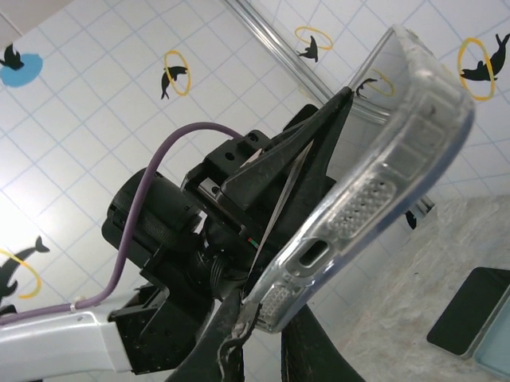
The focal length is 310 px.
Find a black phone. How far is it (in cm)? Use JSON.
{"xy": [457, 332], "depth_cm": 42.1}
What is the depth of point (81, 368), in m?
0.268
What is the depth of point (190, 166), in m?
0.728
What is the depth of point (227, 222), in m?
0.189
